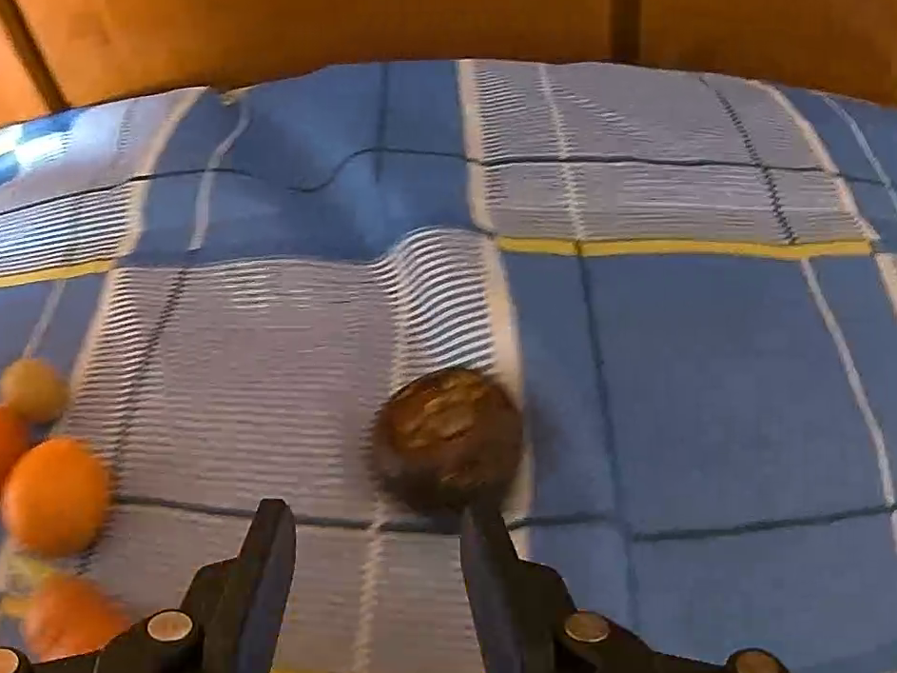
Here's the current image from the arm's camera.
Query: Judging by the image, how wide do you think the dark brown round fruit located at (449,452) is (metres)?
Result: Around 0.04 metres across.
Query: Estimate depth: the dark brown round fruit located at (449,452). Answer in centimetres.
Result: Depth: 15 centimetres.
